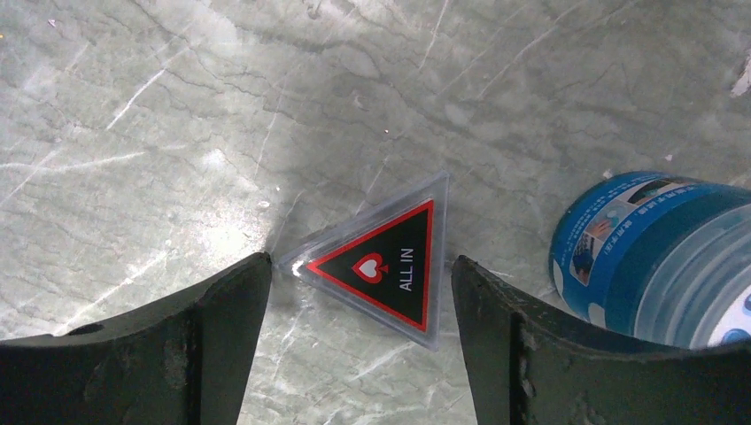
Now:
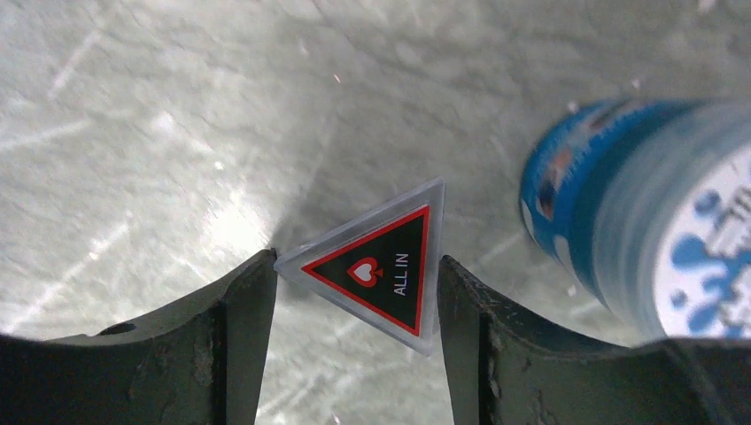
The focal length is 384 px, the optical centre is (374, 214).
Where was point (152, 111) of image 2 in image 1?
[205, 147]
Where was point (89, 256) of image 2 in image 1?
[124, 280]
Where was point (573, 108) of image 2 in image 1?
[608, 176]
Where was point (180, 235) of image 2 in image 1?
[215, 266]
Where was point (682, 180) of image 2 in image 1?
[732, 276]
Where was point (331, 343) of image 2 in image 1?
[352, 382]
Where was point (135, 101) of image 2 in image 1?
[190, 137]
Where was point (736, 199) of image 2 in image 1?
out of view
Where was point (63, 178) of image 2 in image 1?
[109, 204]
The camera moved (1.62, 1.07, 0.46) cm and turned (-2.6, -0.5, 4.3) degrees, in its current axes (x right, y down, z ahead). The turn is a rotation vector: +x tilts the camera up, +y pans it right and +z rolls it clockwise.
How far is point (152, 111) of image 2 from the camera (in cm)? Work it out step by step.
Same point in image 1: (205, 147)
Lens distortion: small
Corrected for the turn = (205, 147) rotated by (2.6, 0.5, -4.3) degrees = (202, 142)
Disparity in x = 202 - 152 = 50 px
Pixels from centre = 202 - 374 = -172 px
Depth = (focal length * move right - pixels from centre * move ahead) / disparity = (384 * 1.62 - (-172) * 0.46) / 50 = (622.08 - (-79.12)) / 50 = 701.2 / 50 = 14.0 cm
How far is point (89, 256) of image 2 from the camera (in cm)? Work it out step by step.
Same point in image 1: (124, 280)
Lens distortion: small
Corrected for the turn = (124, 280) rotated by (2.6, 0.5, -4.3) degrees = (136, 280)
Disparity in x = 136 - 89 = 47 px
Pixels from centre = 136 - 374 = -238 px
Depth = (focal length * move right - pixels from centre * move ahead) / disparity = (384 * 1.62 - (-238) * 0.46) / 47 = (622.08 - (-109.48)) / 47 = 731.56 / 47 = 15.6 cm
